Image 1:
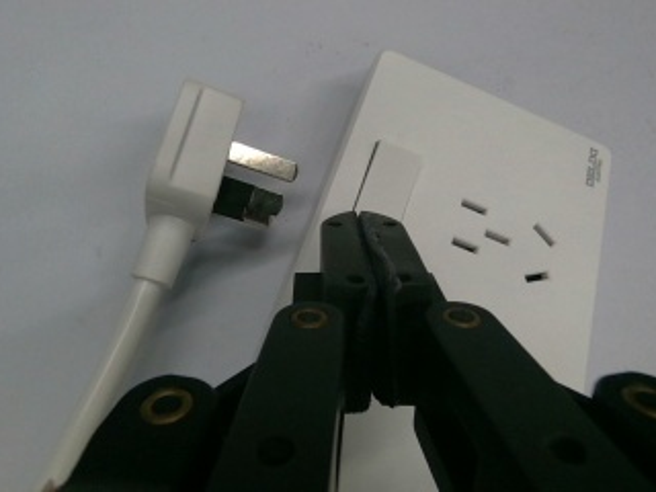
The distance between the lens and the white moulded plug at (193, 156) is four inches.
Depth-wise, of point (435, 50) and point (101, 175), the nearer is point (101, 175).
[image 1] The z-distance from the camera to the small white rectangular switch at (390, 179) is five inches.
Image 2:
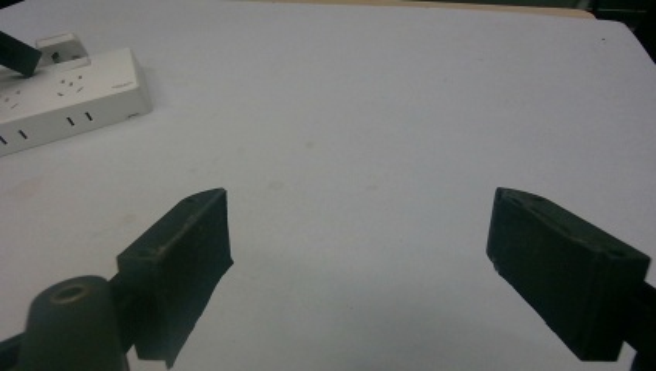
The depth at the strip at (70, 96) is ten inches.
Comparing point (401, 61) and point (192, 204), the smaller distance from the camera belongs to point (192, 204).
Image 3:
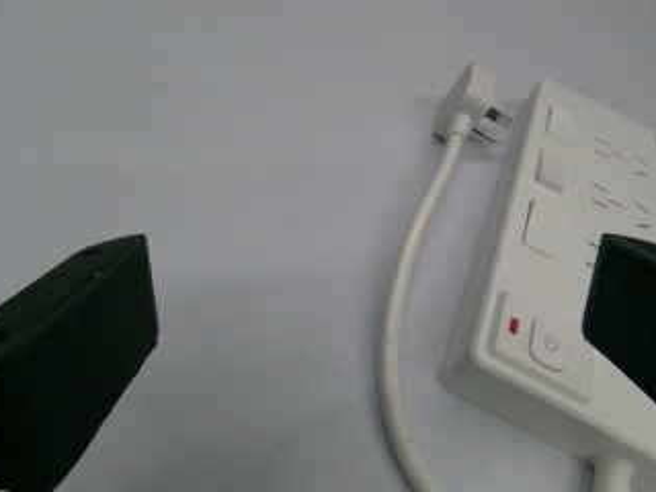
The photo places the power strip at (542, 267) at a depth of seven inches.
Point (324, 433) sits six inches from the camera.
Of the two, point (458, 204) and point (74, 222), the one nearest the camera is point (74, 222).
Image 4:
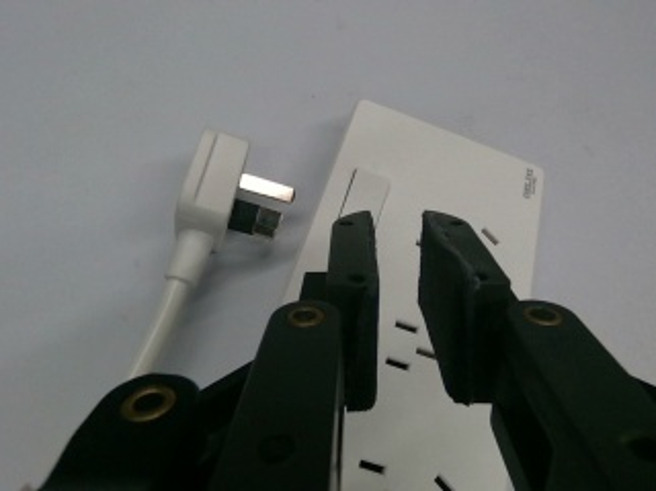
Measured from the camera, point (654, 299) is eight inches away.
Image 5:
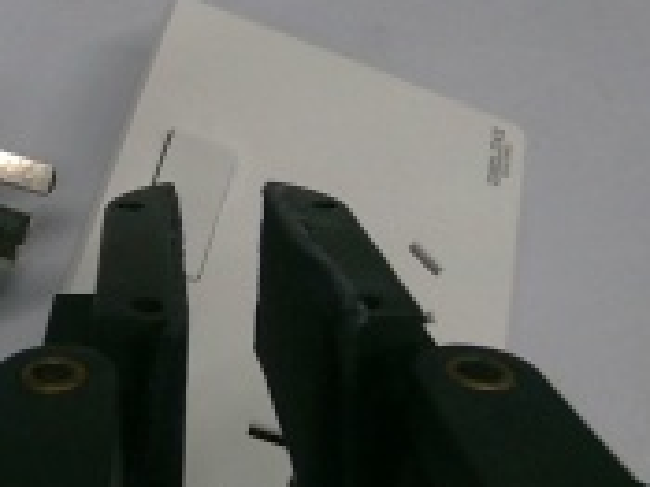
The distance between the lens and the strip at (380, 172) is seven inches.
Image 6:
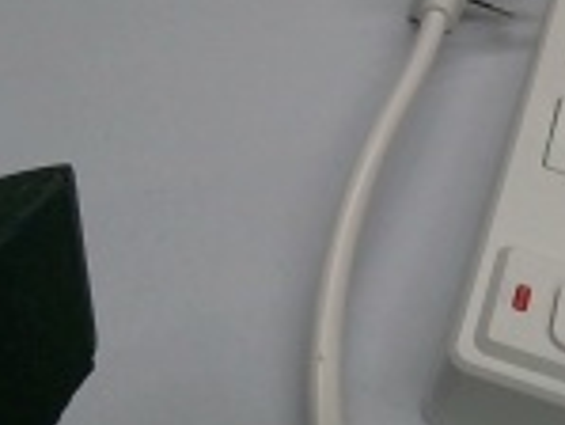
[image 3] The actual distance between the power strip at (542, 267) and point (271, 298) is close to four inches.
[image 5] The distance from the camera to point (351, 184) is seven inches.
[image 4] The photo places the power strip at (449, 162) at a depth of seven inches.
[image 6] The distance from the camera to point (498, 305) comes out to six inches.
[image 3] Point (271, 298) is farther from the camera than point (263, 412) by one inch.
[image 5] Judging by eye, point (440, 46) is nine inches from the camera.
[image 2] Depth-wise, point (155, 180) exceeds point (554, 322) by six inches.
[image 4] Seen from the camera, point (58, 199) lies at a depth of seven inches.
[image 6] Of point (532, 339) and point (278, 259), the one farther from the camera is point (278, 259).
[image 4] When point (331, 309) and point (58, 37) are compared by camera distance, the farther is point (58, 37).
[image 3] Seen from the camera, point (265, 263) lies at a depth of seven inches.
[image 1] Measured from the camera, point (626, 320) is six inches away.
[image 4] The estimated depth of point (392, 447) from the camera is five inches.
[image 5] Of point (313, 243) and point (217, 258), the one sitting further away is point (217, 258).
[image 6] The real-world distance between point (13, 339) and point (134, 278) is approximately five inches.
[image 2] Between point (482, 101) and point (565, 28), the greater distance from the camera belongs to point (565, 28).
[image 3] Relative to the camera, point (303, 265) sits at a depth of seven inches.
